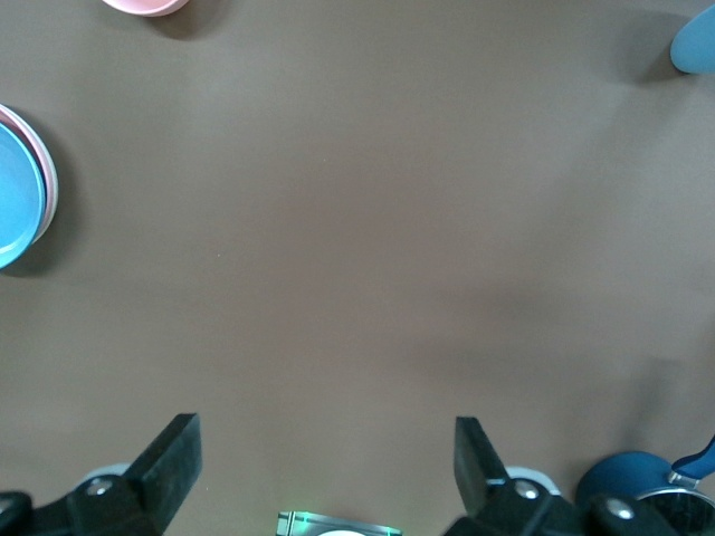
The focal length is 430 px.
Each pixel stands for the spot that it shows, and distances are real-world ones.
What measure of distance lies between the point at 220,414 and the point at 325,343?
7.66 inches

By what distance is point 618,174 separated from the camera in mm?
536

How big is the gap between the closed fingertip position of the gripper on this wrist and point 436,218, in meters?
0.424

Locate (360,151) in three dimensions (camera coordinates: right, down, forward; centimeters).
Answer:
(0.0, -14.7, 53.7)

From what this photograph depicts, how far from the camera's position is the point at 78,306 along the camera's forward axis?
0.595 m

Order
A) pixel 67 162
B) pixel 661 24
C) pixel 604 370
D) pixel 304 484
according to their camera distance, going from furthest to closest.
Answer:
pixel 304 484 > pixel 604 370 > pixel 67 162 > pixel 661 24

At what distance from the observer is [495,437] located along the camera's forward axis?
628 millimetres

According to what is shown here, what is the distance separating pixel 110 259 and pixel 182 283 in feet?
0.335

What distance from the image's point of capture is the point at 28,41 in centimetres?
51.6

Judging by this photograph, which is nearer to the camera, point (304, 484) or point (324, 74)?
point (324, 74)

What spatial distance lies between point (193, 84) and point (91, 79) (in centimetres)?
12.7

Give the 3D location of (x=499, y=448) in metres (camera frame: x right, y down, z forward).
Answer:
(0.205, 0.263, 0.633)

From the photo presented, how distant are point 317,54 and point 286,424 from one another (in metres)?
0.502

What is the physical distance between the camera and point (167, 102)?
1.735 feet

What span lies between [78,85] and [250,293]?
1.086 feet

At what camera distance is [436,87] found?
0.517m

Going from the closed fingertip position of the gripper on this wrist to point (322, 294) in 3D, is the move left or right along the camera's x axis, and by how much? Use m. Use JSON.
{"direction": "left", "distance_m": 0.040}

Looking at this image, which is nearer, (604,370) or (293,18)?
(293,18)

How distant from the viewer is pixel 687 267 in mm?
562

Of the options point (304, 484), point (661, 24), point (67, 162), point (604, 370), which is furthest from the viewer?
point (304, 484)

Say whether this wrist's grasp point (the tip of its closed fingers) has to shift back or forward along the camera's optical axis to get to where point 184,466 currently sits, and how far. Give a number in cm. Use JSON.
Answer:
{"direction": "back", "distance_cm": 2.7}

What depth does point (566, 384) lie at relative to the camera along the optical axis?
60.6cm

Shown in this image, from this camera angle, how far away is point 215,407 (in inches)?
24.72

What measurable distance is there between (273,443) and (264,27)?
562mm

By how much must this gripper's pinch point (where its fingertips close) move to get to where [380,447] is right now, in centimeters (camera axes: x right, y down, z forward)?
(4.0, 20.3, 47.3)

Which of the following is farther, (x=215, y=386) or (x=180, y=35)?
(x=215, y=386)

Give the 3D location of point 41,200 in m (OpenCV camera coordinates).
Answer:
(-0.380, -0.083, 0.511)
